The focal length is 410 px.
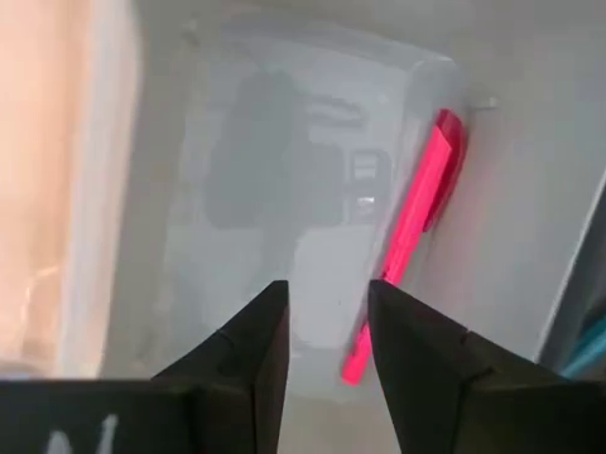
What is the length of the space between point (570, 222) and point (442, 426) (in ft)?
0.29

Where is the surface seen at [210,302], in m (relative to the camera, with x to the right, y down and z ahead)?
(-0.045, 0.036, 0.197)

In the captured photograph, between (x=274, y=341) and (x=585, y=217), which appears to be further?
(x=585, y=217)

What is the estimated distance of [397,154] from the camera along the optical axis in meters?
0.19

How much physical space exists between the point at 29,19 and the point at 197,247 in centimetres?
11.6

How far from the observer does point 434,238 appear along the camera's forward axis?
19.6cm

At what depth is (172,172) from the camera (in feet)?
0.60

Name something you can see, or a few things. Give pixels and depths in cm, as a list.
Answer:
- red-pink marker [412,227]: 18.7 cm

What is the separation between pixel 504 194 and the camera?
0.16 meters

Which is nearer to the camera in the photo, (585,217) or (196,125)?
(585,217)

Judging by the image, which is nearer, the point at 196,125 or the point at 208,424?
the point at 208,424

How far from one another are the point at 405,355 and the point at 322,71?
0.13 meters

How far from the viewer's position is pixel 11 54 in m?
0.17

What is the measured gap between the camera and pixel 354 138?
184 millimetres

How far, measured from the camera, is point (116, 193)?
18.2 centimetres

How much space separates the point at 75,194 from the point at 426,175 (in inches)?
6.19

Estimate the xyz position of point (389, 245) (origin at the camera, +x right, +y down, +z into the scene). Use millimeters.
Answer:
(41, 9, 196)

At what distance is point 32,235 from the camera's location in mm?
183
